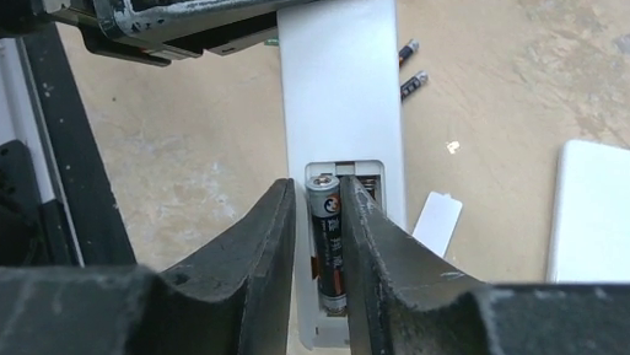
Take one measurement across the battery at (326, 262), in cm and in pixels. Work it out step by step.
Actual size ≈ 4.1 cm
Opposite edges: (322, 175), (329, 312)
Size in pixels = √((329 − 322)² + (312 − 175)²) = 137 px
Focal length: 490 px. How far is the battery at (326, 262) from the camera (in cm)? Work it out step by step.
Distance = focal length × actual size / size in pixels = 490 × 4.1 / 137 = 14.7 cm
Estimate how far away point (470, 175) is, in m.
0.347
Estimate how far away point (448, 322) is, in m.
0.039
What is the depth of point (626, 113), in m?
0.361
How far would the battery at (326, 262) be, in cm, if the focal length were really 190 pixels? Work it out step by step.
Distance = focal length × actual size / size in pixels = 190 × 4.1 / 137 = 5.7 cm
